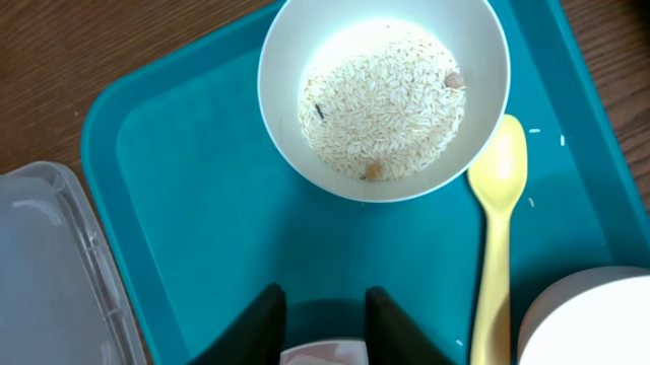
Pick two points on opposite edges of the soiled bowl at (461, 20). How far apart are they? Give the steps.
Actual size ≈ 11.8 cm
Opposite edges: (259, 100), (506, 100)
Size in the image = 506 - 259 = 247 px
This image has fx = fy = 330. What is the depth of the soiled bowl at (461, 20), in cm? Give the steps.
Distance = focal length · actual size / size in the image = 330 · 11.8 / 247 = 15.8 cm
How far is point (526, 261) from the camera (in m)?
0.19
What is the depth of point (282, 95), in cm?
18.4
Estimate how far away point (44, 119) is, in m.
0.24
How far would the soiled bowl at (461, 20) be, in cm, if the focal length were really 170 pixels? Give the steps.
Distance = focal length · actual size / size in the image = 170 · 11.8 / 247 = 8.1 cm
